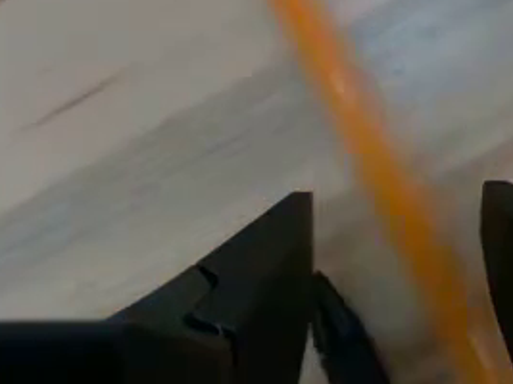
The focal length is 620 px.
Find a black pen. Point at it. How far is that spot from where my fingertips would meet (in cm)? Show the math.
Where the fingertips would meet: pixel (405, 213), depth ≈ 11.0 cm
Black pen: pixel (348, 350), depth ≈ 11.5 cm
Ahead = object depth - fingertip depth = 11.5 - 11.0 = 0.5 cm
Right of the fingertips ≈ -1.0 cm
Down from the fingertips ≈ 2.6 cm
Total distance = √(ahead² + right² + down²) = √(0.5² + (-1.0)² + 2.6²) = 2.8 cm
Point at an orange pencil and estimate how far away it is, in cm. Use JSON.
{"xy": [344, 110], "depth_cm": 12.1}
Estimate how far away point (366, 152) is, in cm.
11.9
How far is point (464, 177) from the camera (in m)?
0.115
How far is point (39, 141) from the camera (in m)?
0.134
